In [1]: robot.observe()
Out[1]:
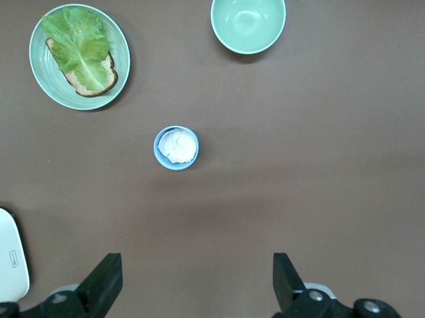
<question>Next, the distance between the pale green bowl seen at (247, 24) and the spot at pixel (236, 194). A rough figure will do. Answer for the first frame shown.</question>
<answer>around 35 cm</answer>
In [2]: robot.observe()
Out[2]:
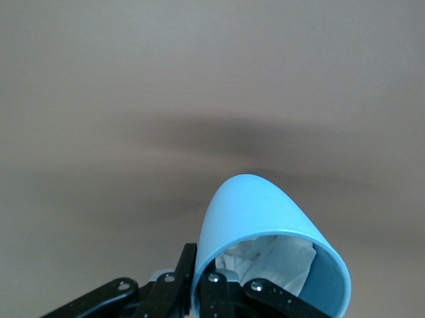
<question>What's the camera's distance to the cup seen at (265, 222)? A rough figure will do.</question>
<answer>around 13 cm</answer>
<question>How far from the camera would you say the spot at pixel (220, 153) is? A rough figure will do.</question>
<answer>around 26 cm</answer>
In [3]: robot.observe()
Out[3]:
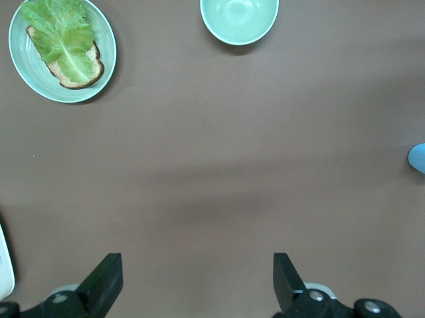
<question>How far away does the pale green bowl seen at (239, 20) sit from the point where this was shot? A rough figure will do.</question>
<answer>around 49 cm</answer>
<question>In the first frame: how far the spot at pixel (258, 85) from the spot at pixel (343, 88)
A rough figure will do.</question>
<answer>around 18 cm</answer>
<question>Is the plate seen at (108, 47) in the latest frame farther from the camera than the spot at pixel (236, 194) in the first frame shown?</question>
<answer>no</answer>
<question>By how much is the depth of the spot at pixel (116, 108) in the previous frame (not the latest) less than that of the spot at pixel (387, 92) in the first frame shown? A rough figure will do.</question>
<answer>29 cm</answer>
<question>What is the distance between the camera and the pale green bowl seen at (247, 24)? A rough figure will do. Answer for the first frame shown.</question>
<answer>around 51 cm</answer>
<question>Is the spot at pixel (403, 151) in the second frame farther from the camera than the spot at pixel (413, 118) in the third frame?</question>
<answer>no</answer>
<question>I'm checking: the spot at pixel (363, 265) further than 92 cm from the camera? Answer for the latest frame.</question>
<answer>no</answer>
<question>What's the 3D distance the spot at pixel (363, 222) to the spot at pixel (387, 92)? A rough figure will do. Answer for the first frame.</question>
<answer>around 29 cm</answer>
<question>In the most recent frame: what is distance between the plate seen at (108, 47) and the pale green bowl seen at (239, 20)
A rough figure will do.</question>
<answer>around 26 cm</answer>
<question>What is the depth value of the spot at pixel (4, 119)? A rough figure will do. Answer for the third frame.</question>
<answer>around 53 cm</answer>
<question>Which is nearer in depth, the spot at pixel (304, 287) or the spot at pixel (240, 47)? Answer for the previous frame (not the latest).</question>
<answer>the spot at pixel (304, 287)</answer>
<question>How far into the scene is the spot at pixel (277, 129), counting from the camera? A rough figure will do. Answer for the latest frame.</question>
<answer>around 54 cm</answer>
